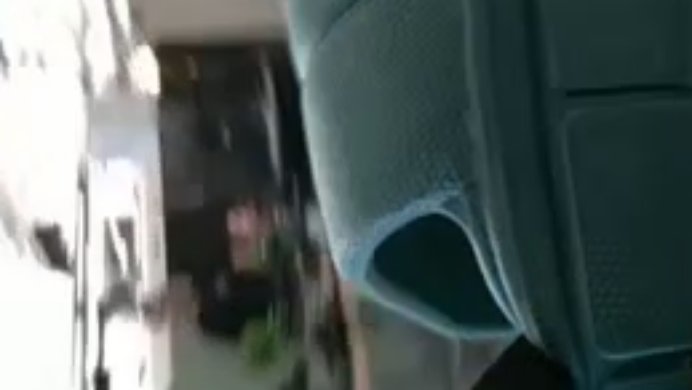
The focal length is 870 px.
the point at (x=97, y=158) z-depth = 14 ft.
